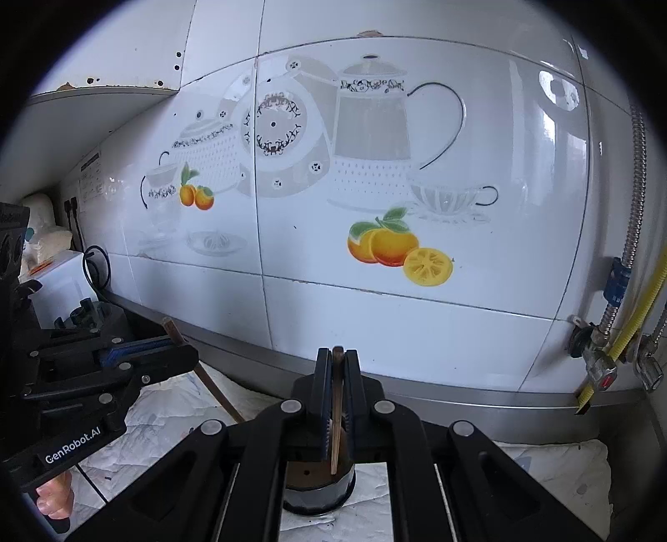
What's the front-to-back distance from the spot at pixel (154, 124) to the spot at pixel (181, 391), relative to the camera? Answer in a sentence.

With the spot at pixel (154, 124) set to zero depth, the spot at pixel (181, 391) sits at 126mm.

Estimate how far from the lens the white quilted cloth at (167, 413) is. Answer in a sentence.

The range from the camera to the white quilted cloth at (167, 413) is 320mm.

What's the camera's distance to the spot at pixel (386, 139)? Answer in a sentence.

The estimated depth of the spot at pixel (386, 139) from the camera is 184mm.

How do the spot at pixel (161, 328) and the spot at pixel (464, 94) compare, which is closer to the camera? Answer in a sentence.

Between the spot at pixel (161, 328) and the spot at pixel (464, 94), the lens is nearest to the spot at pixel (464, 94).

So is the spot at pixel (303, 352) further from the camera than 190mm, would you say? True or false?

True

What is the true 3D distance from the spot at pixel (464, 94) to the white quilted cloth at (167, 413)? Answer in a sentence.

The distance separating the spot at pixel (464, 94) and the white quilted cloth at (167, 413) is roughly 557mm.

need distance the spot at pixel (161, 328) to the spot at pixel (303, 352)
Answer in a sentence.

The segment joining the spot at pixel (161, 328) and the spot at pixel (303, 352) has a length of 260mm.

